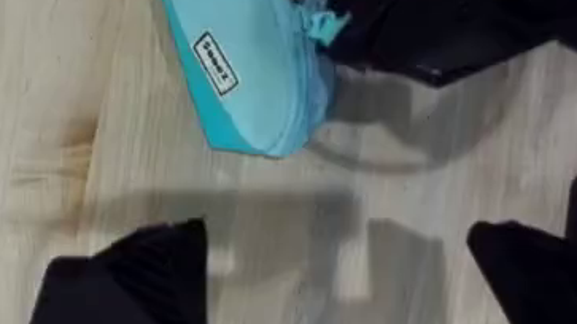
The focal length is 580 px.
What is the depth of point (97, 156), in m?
0.35
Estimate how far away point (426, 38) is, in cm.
20.5
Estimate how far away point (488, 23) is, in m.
0.19
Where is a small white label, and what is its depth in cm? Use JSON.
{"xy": [215, 61], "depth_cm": 31.1}
